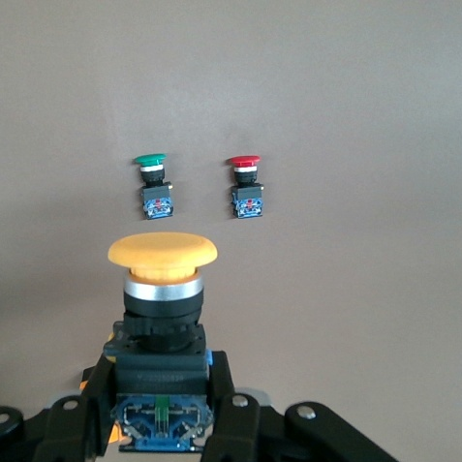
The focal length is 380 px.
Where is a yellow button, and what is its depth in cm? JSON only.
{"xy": [161, 259], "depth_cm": 13.5}
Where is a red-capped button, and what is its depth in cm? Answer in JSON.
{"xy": [245, 160], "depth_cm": 47.2}
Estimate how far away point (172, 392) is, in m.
0.13
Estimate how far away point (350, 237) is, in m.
0.54
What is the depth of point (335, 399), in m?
0.60
